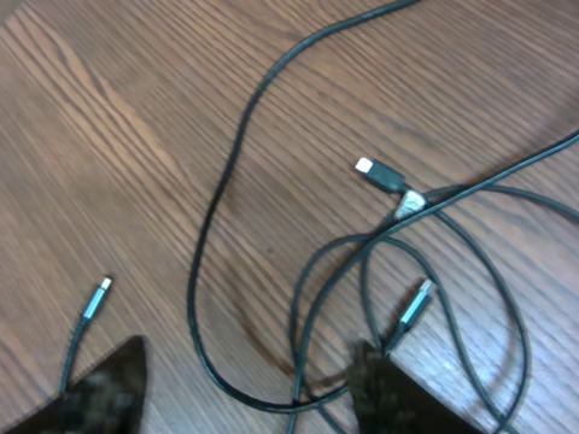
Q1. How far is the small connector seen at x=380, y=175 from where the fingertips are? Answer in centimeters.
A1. Measured at the fingertips, my distance to the small connector seen at x=380, y=175 is 16.9 centimeters.

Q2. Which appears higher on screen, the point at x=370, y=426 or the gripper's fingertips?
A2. The gripper's fingertips are higher in the picture.

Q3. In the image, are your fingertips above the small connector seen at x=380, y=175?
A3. No.

